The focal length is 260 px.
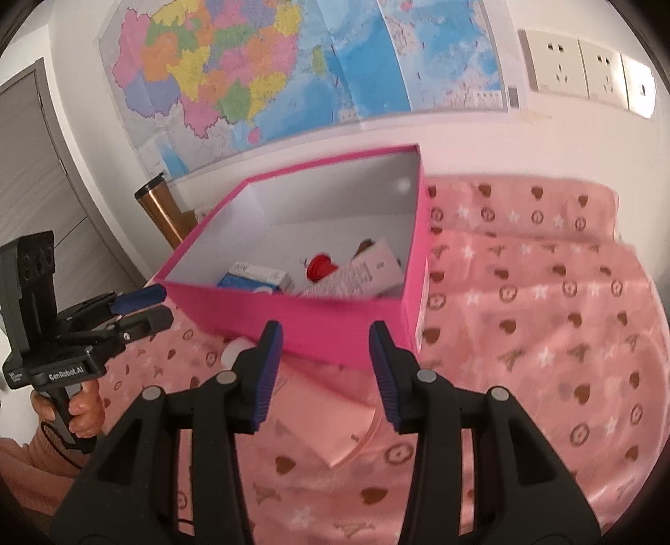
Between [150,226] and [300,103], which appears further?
[150,226]

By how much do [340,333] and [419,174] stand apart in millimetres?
161

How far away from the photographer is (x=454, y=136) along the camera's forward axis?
0.280 meters

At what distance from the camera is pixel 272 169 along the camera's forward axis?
1.473 ft

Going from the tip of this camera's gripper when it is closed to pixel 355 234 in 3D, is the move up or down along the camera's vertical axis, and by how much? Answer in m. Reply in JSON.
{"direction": "up", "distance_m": 0.079}

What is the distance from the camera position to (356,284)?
230mm

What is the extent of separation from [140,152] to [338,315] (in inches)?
31.74

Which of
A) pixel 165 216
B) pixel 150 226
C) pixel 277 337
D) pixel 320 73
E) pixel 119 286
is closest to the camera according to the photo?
pixel 277 337

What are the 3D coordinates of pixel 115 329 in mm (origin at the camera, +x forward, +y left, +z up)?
(127, 140, -44)

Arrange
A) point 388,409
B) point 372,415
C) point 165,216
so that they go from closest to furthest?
1. point 388,409
2. point 372,415
3. point 165,216

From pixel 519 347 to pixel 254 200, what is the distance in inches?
17.25

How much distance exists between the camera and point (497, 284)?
0.746ft

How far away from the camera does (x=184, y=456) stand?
18.3 centimetres

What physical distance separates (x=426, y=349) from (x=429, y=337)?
1.2cm

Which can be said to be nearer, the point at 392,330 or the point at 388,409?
the point at 388,409

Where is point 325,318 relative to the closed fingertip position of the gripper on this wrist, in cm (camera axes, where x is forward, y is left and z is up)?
(4.4, 0.1, 0.0)

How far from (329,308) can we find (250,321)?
0.100 metres

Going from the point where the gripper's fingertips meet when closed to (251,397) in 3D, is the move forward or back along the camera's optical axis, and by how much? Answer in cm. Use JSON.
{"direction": "back", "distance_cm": 5.8}

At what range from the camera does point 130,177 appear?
28.50 inches

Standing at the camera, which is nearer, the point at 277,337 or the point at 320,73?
the point at 277,337

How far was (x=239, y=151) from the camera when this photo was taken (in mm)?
449

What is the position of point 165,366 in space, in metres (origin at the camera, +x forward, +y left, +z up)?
(0.292, 0.224, -0.144)

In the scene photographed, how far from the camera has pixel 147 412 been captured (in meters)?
0.055

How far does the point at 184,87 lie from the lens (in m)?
0.380

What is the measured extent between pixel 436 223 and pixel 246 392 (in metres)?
0.330

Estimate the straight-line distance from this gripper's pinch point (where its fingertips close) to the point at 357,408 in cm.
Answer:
10.0

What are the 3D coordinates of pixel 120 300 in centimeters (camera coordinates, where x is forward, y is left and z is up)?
(17.9, 18.6, -3.4)
